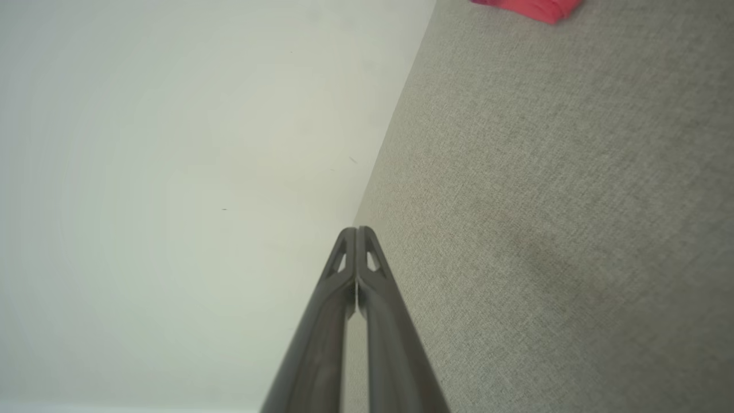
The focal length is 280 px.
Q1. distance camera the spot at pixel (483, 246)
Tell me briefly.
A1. The spot at pixel (483, 246) has a depth from the camera of 0.187 m.

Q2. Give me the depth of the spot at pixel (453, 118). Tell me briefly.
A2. The range from the camera to the spot at pixel (453, 118) is 0.261 m.

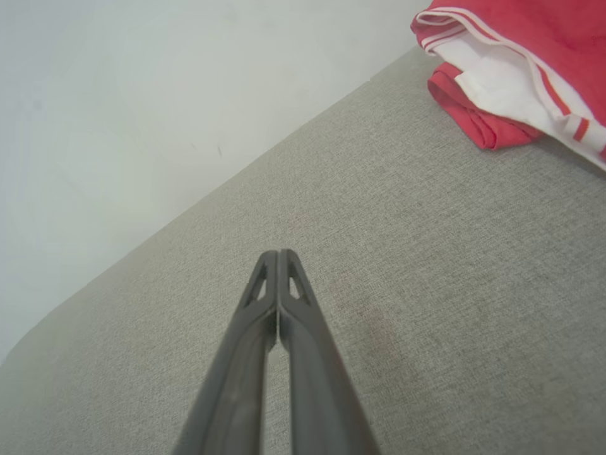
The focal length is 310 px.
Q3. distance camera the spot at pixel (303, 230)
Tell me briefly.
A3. The spot at pixel (303, 230) has a depth from the camera of 0.242 m.

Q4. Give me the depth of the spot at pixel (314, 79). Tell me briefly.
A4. The range from the camera to the spot at pixel (314, 79) is 0.561 m.

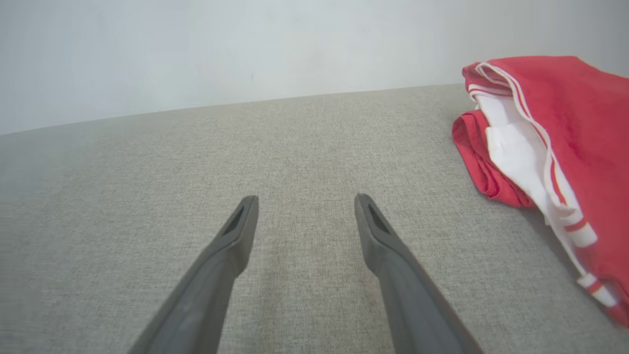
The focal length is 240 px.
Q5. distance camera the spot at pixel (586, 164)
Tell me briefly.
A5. The spot at pixel (586, 164) has a depth from the camera of 0.160 m.

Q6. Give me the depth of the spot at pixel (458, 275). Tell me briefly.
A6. The range from the camera to the spot at pixel (458, 275) is 0.135 m.

